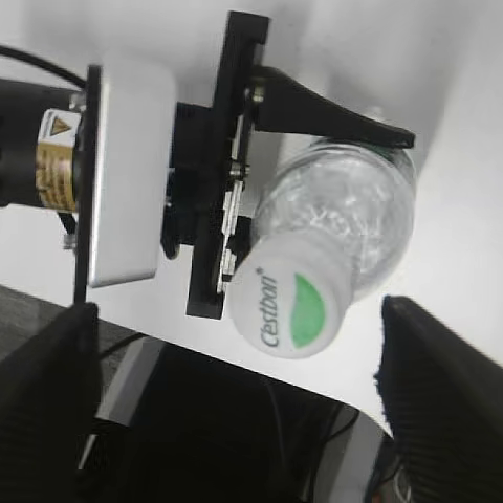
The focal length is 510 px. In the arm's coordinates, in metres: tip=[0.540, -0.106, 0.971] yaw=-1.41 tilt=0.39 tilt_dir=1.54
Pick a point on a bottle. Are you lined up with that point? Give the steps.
Bottle: at (332, 222)
Where the gripper would land: (266, 302)
Error right in the picture ≈ 0.007 m
Error up in the picture ≈ 0.008 m
Picture right, in the arm's axes = (cos(yaw), sin(yaw)) = (cos(-1.41), sin(-1.41)) = (0.160, -0.987)
Picture up, in the arm's axes = (-sin(yaw), cos(yaw)) = (0.987, 0.160)
Move = error right × picture right + error up × picture up = 0.007 × (0.160, -0.987) + 0.008 × (0.987, 0.160) = (0.009, -0.006) m
New position = tip + move = (0.540, -0.106) + (0.009, -0.006) = (0.549, -0.112) m
Length of the move = √(0.009² + (-0.006)²) = 0.011 m
Lined up (within 0.02 m)? 0.011 < 0.02, so yes
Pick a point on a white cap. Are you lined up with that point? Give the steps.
White cap: at (290, 290)
Where the gripper would land: (266, 302)
Error right in the picture ≈ 0.006 m
Error up in the picture ≈ 0.005 m
Picture right, in the arm's axes = (cos(yaw), sin(yaw)) = (cos(-1.41), sin(-1.41)) = (0.160, -0.987)
Picture up, in the arm's axes = (-sin(yaw), cos(yaw)) = (0.987, 0.160)
Move = error right × picture right + error up × picture up = 0.006 × (0.160, -0.987) + 0.005 × (0.987, 0.160) = (0.006, -0.005) m
New position = tip + move = (0.540, -0.106) + (0.006, -0.005) = (0.546, -0.111) m
Length of the move = √(0.006² + (-0.005)²) = 0.008 m
Lined up (within 0.02 m)? 0.008 < 0.02, so yes
